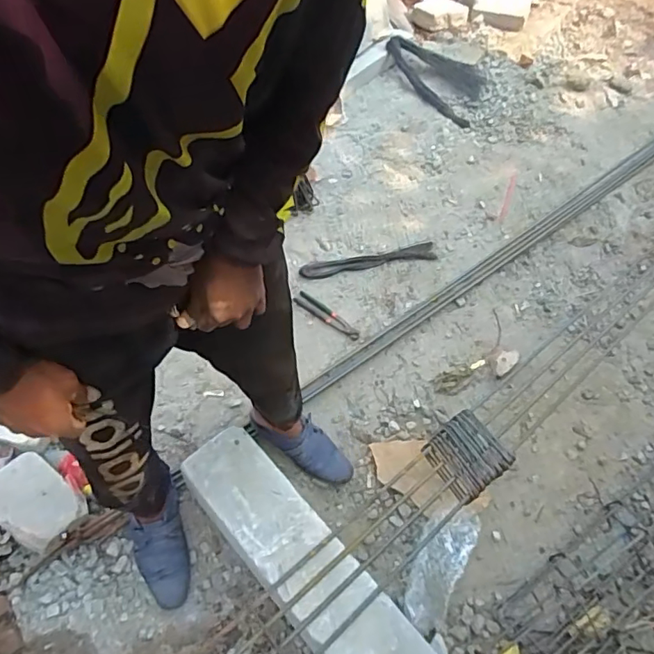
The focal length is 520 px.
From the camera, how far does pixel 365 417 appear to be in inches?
54.73

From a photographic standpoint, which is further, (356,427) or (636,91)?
(636,91)

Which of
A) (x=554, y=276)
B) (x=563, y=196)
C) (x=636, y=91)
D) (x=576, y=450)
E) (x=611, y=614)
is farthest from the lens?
(x=636, y=91)

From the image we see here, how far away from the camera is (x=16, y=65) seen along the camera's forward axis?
0.204 m

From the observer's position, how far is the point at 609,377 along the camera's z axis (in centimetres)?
155.0

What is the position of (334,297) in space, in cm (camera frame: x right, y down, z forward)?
(2.3, -8.9, 156.4)

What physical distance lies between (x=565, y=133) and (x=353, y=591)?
6.295 feet

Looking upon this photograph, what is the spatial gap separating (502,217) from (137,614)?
158.2 centimetres

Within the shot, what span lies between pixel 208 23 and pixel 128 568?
115.4cm

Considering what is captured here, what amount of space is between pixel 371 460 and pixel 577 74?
205.0 centimetres

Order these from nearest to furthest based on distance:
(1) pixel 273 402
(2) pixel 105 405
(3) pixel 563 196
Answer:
(2) pixel 105 405 < (1) pixel 273 402 < (3) pixel 563 196

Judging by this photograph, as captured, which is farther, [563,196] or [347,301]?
[563,196]

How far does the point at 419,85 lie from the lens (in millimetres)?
2078

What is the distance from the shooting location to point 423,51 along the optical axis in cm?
218.9

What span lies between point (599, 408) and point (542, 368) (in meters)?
0.197

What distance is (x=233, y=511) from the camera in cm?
101.5

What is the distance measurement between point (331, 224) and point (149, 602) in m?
1.158

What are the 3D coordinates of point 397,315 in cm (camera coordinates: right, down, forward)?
(21.3, -3.4, 155.5)

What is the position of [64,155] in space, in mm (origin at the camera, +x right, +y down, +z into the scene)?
(-130, -85, 254)

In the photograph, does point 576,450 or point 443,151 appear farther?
point 443,151

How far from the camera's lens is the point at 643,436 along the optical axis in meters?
1.449

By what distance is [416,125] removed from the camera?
1.981 metres

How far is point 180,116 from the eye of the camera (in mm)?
282
